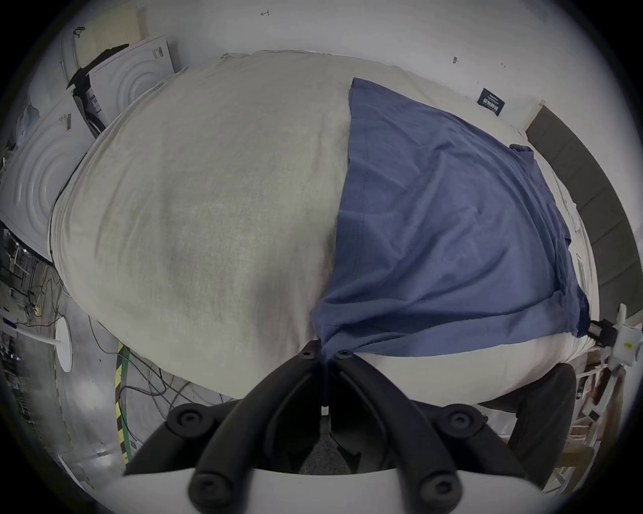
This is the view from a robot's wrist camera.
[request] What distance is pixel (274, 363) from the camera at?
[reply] roughly 131 millimetres
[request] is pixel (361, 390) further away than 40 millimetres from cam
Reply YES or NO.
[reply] YES
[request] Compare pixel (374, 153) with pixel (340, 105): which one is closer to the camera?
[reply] pixel (374, 153)
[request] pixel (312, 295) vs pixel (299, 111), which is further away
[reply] pixel (299, 111)
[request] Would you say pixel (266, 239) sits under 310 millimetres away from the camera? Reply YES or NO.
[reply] YES
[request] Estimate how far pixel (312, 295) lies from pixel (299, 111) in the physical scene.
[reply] roughly 260 millimetres
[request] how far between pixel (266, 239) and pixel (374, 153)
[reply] roughly 159 millimetres
